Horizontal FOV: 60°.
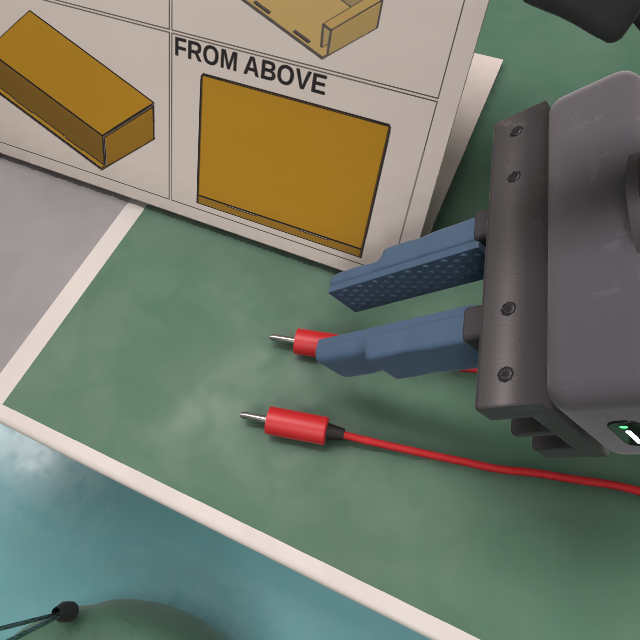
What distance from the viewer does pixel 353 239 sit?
0.934 ft

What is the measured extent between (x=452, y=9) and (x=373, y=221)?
9.6cm

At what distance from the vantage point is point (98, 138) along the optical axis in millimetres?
315

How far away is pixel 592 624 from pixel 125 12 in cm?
34.3

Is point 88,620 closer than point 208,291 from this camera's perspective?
No

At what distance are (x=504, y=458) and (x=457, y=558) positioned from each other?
0.049 meters

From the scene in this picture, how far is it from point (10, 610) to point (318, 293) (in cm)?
105.7

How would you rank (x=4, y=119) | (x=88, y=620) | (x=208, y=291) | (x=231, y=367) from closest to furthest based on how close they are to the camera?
(x=231, y=367), (x=208, y=291), (x=4, y=119), (x=88, y=620)

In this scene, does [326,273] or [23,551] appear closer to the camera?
[326,273]

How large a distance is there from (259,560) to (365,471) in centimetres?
86.9

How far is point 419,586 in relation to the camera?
23.0 centimetres

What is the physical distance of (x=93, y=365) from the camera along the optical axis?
284 millimetres

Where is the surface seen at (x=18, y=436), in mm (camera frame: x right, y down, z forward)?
(-630, 243, 1158)

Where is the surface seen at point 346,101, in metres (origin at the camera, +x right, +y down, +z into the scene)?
(0.012, -0.099, 0.251)

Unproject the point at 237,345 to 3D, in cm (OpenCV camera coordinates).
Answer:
(-4.2, 1.3, 28.5)

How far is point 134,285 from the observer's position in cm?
30.5

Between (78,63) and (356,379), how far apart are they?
0.223 meters

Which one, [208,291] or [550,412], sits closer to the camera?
[550,412]

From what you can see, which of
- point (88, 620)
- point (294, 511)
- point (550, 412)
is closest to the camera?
point (550, 412)

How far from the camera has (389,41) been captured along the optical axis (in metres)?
0.232

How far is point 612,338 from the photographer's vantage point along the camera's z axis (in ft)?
0.444

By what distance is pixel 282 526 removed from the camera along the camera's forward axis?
0.800 feet

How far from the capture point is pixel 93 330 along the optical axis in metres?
0.294
